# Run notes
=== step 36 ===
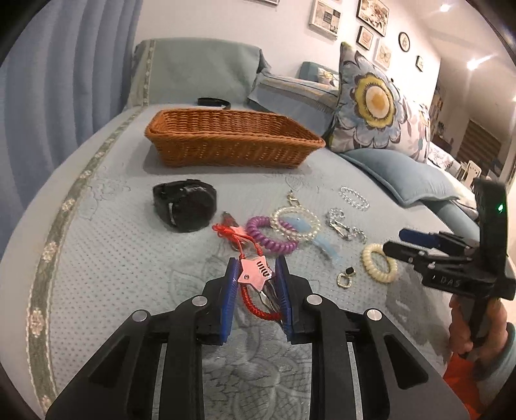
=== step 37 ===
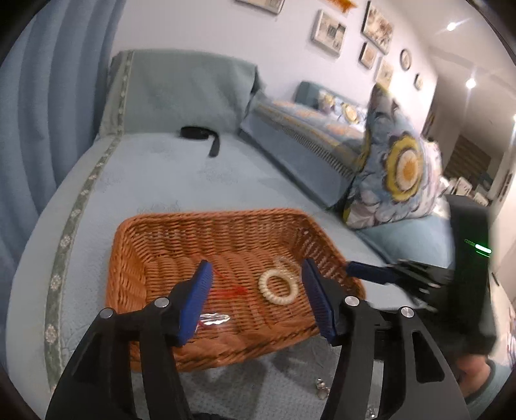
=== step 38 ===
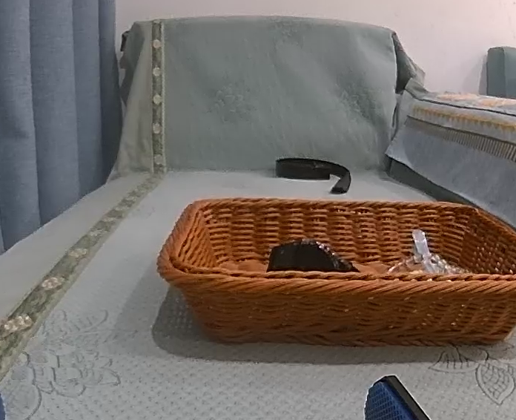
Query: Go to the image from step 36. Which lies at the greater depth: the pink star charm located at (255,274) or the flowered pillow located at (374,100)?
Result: That would be the flowered pillow.
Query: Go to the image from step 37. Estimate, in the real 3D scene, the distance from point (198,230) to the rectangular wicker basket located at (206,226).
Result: Around 1.4 centimetres.
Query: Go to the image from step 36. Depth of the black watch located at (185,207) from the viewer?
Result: It's about 17.3 centimetres away.
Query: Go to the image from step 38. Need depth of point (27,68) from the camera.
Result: Roughly 71.0 centimetres.
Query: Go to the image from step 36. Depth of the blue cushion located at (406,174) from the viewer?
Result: Close to 42.2 centimetres.
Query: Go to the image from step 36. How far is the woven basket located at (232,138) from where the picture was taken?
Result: About 24.8 centimetres from the camera.
